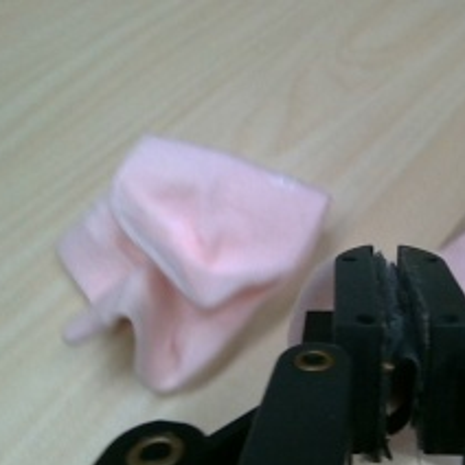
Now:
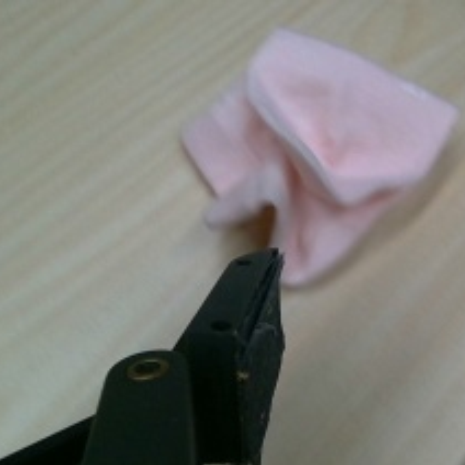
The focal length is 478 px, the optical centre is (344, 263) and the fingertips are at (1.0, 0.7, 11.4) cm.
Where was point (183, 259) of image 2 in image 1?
[54, 376]
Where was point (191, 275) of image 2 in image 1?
[62, 392]
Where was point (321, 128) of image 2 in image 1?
[193, 227]
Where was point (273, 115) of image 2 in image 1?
[133, 225]
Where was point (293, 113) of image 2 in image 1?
[165, 215]
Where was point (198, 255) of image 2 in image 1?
[71, 369]
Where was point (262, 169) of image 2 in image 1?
[127, 278]
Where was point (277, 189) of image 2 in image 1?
[134, 300]
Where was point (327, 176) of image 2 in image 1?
[190, 280]
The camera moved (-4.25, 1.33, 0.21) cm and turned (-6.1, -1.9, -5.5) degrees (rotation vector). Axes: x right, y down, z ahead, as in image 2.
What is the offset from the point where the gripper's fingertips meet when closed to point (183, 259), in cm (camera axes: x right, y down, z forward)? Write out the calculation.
In image 1: (54, 376)
Lens distortion: small
Corrected for the turn = (54, 376) rotated by (6.1, 1.9, 5.5) degrees = (73, 295)
Disparity in x = 73 − 183 = -110 px
Pixels from centre = 73 − 344 = -271 px
Depth = (focal length × move right − pixels from centre × move ahead) / disparity = (478 × (-4.25) − (-271) × 0.21) / (-110) = (-2031.5 − (-56.91)) / (-110) = -1974.59 / (-110) = 18.0 cm
Right of the camera = (x − centre x) × depth / focal length = (183 − 344) × 18.0 / 478 = -6.1 cm
Down from the camera = (y − centre y) × depth / focal length = (259 − 263) × 18.0 / 478 = -0.2 cm
Offset = (right, down, depth) − fingertips = (-6.1, -0.2, 18.0) − (1.0, 0.7, 11.4) = (-7.1, -0.9, 6.6) cm
Between the fingers? no
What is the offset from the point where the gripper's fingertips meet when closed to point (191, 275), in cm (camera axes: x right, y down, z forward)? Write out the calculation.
In image 1: (62, 392)
Lens distortion: small
Corrected for the turn = (62, 392) rotated by (6.1, 1.9, 5.5) degrees = (80, 311)
Disparity in x = 80 − 191 = -111 px
Pixels from centre = 80 − 344 = -264 px
Depth = (focal length × move right − pixels from centre × move ahead) / disparity = (478 × (-4.25) − (-264) × 0.21) / (-111) = (-2031.5 − (-55.44)) / (-111) = -1976.06 / (-111) = 17.8 cm
Right of the camera = (x − centre x) × depth / focal length = (191 − 344) × 17.8 / 478 = -5.7 cm
Down from the camera = (y − centre y) × depth / focal length = (275 − 263) × 17.8 / 478 = 0.4 cm
Offset = (right, down, depth) − fingertips = (-5.7, 0.4, 17.8) − (1.0, 0.7, 11.4) = (-6.7, -0.3, 6.4) cm
Between the fingers? no
